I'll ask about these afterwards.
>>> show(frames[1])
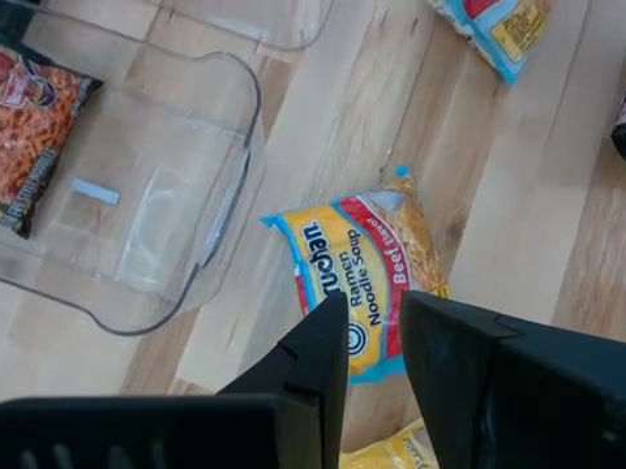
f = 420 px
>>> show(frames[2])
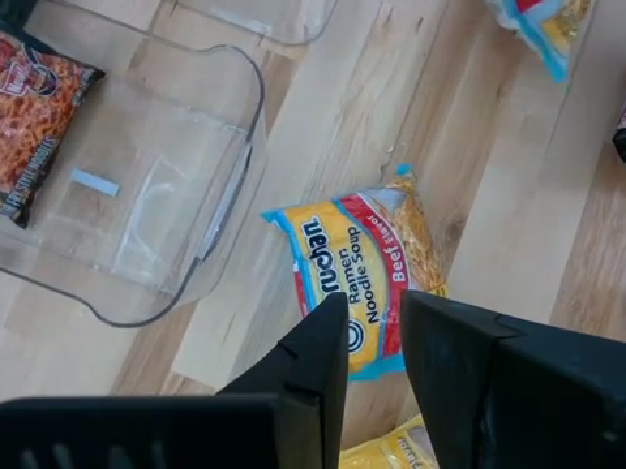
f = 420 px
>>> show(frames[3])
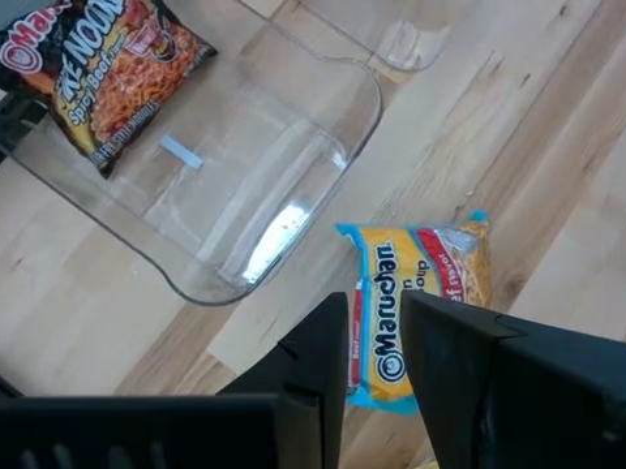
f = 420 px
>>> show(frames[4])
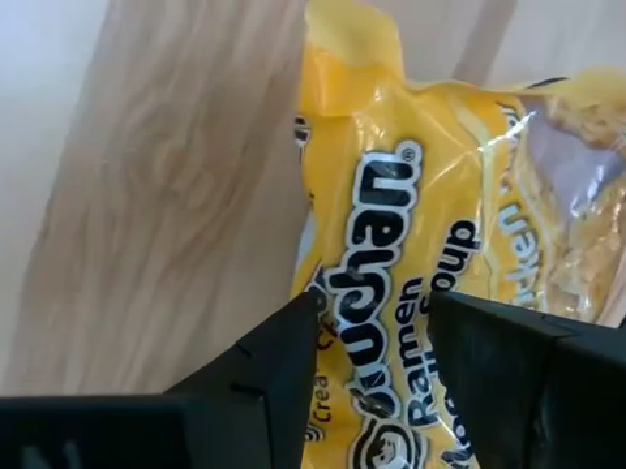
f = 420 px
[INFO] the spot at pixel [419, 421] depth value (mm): 103
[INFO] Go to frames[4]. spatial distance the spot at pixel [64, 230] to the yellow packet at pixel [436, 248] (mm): 90
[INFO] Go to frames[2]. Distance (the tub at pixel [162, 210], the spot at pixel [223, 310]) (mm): 94
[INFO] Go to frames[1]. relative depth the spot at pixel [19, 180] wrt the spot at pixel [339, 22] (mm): -49
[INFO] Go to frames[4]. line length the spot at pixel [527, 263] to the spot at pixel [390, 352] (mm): 44
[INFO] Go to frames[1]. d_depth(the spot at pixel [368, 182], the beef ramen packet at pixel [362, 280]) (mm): 58
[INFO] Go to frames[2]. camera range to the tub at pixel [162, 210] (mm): 344
